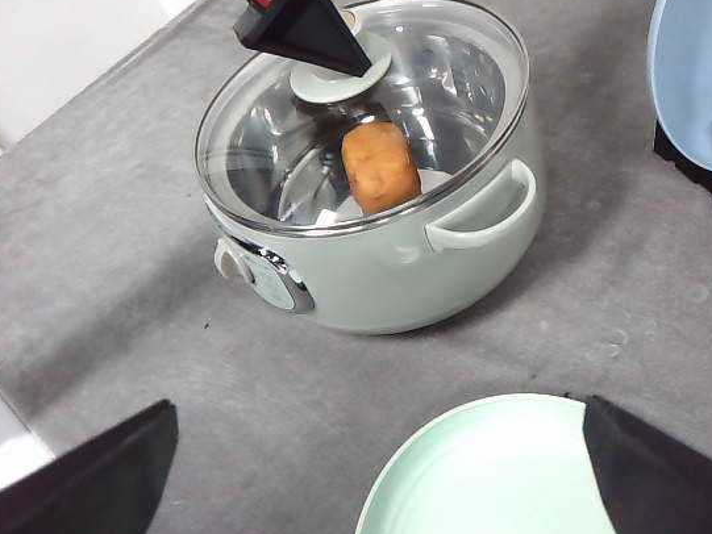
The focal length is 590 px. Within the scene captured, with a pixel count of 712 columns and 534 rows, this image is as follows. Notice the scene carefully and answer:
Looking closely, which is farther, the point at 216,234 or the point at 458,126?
the point at 216,234

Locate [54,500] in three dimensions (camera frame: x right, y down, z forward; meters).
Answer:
(-0.042, 0.033, 0.085)

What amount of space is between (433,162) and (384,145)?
7.8 cm

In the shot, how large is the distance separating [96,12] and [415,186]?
1.31 m

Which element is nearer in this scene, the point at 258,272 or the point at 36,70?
the point at 258,272

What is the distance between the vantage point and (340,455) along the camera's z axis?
40.8cm

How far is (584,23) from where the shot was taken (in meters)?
0.61

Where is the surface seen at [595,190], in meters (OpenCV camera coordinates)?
(0.194, -0.062, 0.476)

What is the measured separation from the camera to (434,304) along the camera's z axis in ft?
1.31

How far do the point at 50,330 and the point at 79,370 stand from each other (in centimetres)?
6.9

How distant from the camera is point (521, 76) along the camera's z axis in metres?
0.38

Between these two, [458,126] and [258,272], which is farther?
[458,126]

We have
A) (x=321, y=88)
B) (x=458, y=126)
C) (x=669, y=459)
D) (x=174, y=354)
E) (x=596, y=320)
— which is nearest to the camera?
(x=669, y=459)

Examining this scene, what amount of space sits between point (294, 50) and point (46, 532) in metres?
0.34

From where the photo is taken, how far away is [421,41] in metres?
0.46

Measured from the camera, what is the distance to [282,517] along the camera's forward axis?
39.6 centimetres

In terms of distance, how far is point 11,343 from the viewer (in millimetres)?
579

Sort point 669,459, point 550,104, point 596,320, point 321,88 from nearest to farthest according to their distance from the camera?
point 669,459 < point 321,88 < point 596,320 < point 550,104

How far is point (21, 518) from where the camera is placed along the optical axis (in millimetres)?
80

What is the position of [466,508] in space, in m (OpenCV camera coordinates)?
(0.067, 0.146, 0.356)

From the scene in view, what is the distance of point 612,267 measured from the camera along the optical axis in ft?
1.41

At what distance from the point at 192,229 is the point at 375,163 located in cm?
24.7

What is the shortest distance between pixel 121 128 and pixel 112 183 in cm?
10.3
